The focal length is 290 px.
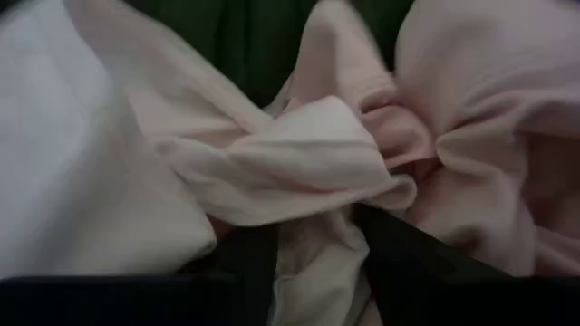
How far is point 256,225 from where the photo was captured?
0.083 m

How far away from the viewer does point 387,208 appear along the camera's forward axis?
0.100 meters

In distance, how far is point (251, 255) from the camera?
0.067 metres

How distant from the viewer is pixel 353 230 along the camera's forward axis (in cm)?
9.8

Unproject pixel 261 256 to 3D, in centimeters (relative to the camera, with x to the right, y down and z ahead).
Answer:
(-0.8, 2.2, 7.2)

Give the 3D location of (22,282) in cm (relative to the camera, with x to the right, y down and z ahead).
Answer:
(-3.2, 1.4, 3.5)

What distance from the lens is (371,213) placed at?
0.095 meters

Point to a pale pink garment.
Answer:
[308,163]

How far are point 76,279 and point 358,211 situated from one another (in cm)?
8.3

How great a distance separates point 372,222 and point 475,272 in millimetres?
34

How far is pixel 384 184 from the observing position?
0.092 m

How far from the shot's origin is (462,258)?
6.5cm

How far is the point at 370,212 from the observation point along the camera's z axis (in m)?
0.096
